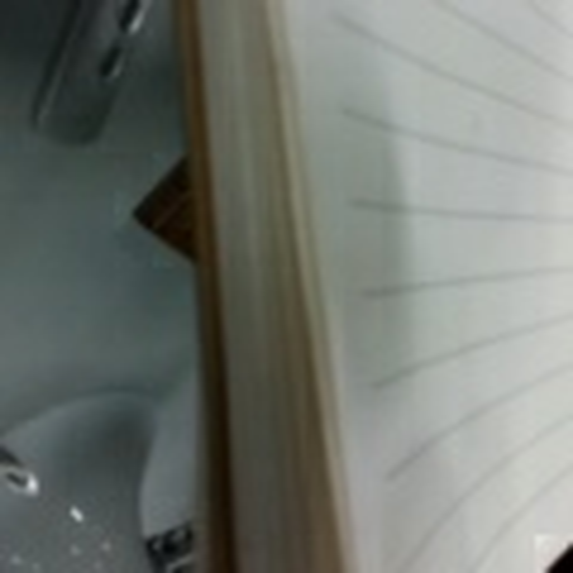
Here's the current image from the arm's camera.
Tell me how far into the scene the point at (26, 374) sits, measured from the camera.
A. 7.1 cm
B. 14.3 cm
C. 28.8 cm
C

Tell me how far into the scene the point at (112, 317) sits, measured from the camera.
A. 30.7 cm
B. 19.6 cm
A

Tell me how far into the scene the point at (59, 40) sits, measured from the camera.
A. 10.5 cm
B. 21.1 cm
B

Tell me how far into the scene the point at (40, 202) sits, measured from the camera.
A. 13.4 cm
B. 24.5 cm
B

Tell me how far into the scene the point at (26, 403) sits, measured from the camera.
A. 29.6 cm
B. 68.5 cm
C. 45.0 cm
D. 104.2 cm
A

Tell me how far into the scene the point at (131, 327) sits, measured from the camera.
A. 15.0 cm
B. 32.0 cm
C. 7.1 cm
B

